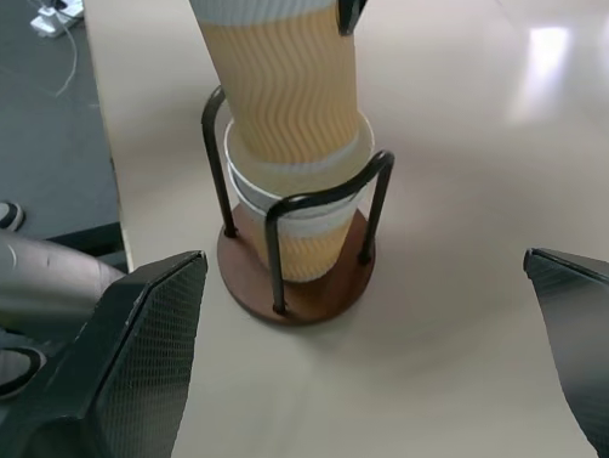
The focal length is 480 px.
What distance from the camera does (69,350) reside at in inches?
2.57

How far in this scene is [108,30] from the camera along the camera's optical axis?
1.407 ft

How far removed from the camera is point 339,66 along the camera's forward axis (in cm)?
18.6

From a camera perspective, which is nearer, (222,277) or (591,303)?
(591,303)

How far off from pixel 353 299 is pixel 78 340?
0.807ft

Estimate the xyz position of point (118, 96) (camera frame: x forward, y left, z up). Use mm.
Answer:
(389, 150, 107)

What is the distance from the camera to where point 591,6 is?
46.5cm

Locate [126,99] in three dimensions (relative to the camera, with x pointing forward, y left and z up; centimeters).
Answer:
(38.8, 14.3, 10.5)

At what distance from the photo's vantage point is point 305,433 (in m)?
0.271

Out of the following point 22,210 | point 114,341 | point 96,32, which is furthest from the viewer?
point 22,210

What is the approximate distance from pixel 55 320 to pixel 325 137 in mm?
405

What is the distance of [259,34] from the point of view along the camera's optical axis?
166 millimetres

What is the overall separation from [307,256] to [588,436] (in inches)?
7.87

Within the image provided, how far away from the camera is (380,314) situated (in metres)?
0.304

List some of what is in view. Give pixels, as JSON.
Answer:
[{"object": "wire cup holder", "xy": [277, 264]}]

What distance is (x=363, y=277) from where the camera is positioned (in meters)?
0.309

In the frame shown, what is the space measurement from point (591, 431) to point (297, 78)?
5.77 inches

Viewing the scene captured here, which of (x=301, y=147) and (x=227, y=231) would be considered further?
(x=227, y=231)
